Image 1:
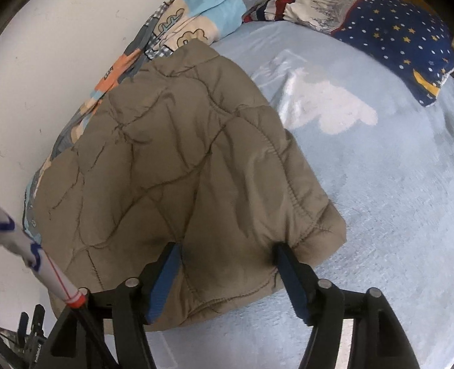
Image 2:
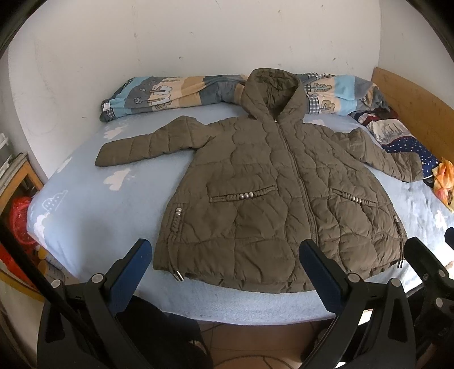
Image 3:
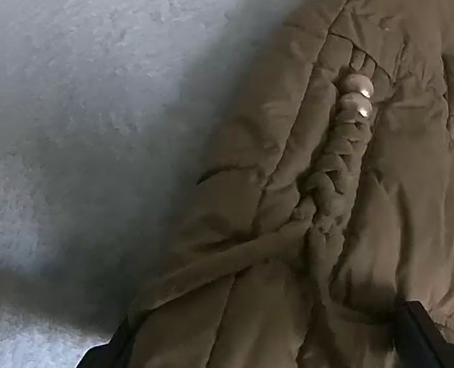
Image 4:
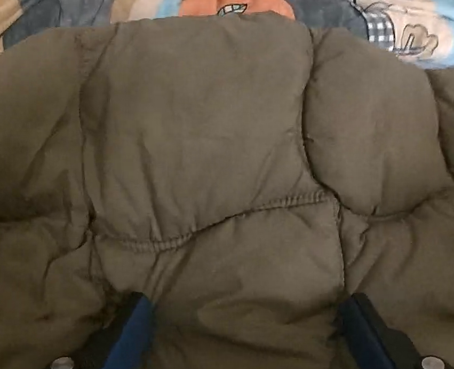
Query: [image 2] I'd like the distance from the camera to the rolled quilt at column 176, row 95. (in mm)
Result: about 767 mm
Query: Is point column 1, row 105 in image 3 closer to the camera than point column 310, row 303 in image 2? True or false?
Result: true
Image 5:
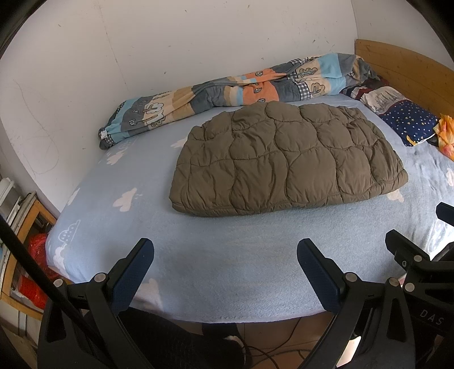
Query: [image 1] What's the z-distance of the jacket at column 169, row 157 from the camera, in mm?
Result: about 140 mm
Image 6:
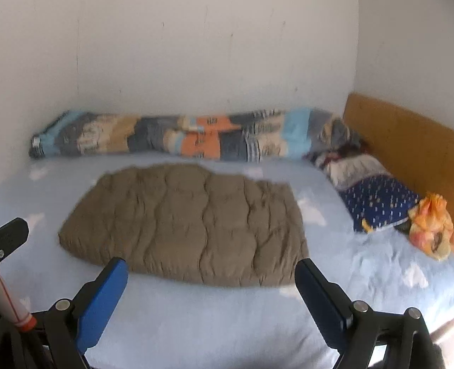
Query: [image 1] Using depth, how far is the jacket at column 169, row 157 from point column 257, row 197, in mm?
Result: about 75 mm
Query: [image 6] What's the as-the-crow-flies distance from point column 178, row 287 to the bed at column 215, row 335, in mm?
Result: about 116 mm
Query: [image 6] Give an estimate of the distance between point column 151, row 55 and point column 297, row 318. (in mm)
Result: about 1460 mm
